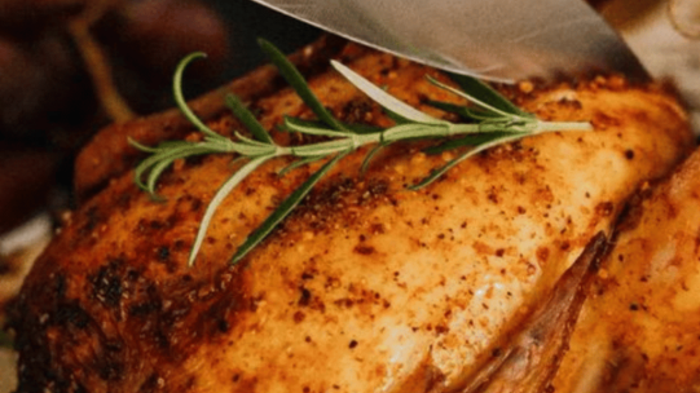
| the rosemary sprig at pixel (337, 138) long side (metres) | 0.10 |
